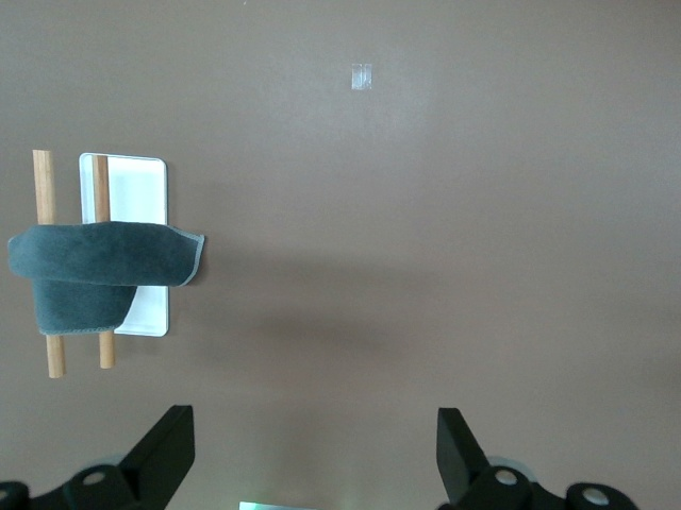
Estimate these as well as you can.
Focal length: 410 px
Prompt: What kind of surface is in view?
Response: It is a plain, smooth, grey-brown surface with a slight sheen.

Prompt: Say whether the dark grey cloth @ (101, 276) sits closer to the lens than the point at (493, 145) does.
Response: Yes.

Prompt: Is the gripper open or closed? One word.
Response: Open

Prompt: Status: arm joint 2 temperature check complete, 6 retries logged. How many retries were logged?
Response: The status message says 6 retries were logged.

Prompt: Does the point at (32, 328) fall at a range of less than 30 centimetres from the camera?
Response: No.

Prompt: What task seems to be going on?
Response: The robot seems to be handling a cloth draped over a wooden rack.

Prompt: The flat white tray @ (138, 191) — depth? Tell me briefly.
Response: 52.6 centimetres from the camera.

